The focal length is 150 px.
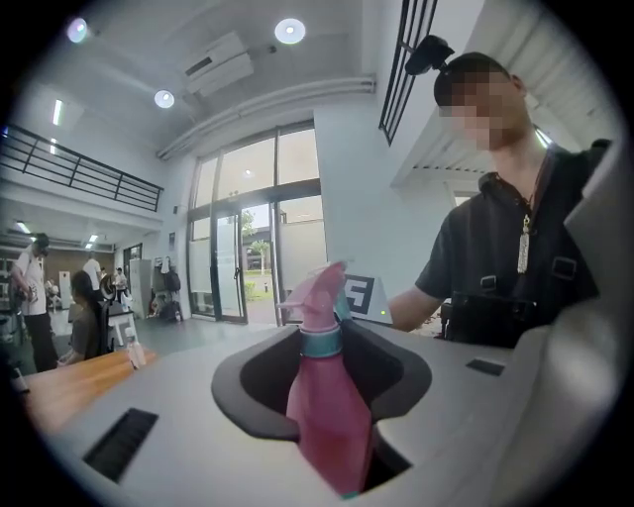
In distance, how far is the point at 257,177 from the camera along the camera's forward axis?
2711 mm

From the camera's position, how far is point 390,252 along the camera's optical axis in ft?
6.874

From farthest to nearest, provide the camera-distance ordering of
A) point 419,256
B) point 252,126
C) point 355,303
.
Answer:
point 252,126, point 419,256, point 355,303

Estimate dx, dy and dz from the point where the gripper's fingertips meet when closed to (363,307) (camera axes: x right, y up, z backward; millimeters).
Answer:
(40, -6, -41)

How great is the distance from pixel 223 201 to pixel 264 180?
3.302ft

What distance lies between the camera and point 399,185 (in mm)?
2095

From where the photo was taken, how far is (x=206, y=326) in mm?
2232

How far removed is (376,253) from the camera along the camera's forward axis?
2.126 meters

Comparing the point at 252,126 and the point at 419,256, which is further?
the point at 252,126

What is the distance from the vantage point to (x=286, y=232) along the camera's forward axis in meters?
2.622

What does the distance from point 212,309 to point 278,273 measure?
5.890ft

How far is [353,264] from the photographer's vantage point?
2.174 metres

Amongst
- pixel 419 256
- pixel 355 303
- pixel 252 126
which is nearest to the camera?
pixel 355 303

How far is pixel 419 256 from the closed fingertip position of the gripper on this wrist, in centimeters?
244.7

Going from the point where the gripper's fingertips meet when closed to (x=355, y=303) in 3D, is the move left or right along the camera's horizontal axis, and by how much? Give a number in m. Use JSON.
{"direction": "right", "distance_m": 0.033}

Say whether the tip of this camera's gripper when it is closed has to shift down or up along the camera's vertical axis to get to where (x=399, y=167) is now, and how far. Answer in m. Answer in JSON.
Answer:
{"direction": "up", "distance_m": 1.184}

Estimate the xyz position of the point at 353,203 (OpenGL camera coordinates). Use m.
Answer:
(0.537, 0.744, -2.201)

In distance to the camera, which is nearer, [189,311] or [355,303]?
[355,303]

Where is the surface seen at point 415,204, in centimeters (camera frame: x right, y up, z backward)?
(152.8, 74.6, -205.0)

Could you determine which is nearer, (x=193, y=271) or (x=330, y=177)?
(x=330, y=177)

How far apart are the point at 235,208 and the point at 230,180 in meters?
0.701

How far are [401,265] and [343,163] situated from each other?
1.870 metres

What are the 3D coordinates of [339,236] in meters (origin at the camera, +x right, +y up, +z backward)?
(0.318, 0.237, -2.220)

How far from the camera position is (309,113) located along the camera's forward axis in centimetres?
243.4

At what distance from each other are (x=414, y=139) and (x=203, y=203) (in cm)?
400.2

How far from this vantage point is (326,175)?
7.483 ft

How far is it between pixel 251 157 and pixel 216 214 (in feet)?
4.710
